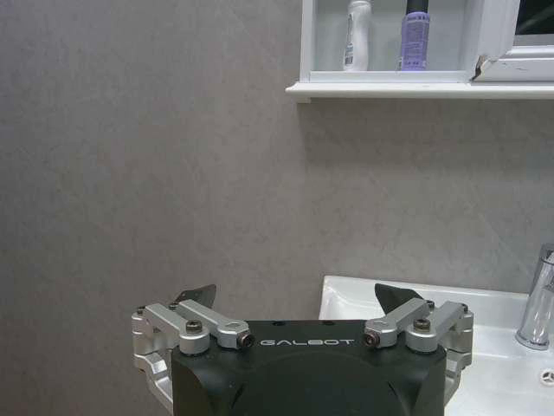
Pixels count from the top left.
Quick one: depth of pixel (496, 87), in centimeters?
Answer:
52.5 centimetres.
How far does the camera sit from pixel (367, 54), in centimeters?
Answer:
59.4 centimetres.
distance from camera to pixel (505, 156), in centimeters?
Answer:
64.5 centimetres.
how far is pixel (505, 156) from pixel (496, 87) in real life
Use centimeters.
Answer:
17.7 centimetres.
